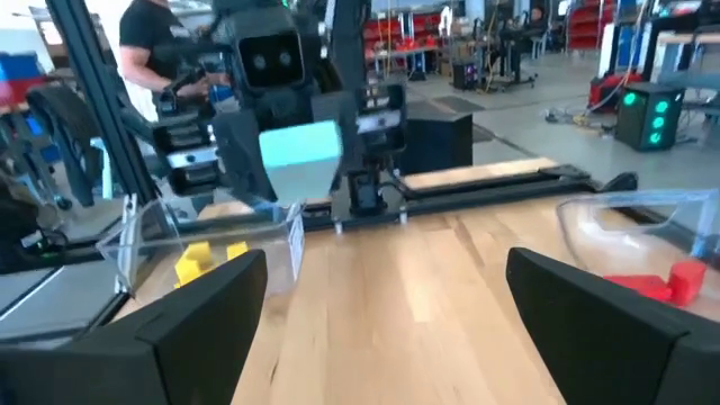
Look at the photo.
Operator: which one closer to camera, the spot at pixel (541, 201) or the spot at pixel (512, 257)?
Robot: spot at pixel (512, 257)
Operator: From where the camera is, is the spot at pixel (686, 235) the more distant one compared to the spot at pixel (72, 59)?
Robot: No.
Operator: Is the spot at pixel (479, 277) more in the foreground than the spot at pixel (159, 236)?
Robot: Yes.
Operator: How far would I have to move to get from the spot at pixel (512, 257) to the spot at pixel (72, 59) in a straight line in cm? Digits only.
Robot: 61.4
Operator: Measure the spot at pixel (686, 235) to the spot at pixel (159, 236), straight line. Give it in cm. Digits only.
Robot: 69.3
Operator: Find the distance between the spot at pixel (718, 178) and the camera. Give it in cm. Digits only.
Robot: 226.3
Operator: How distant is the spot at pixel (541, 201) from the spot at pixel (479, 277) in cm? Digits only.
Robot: 23.8
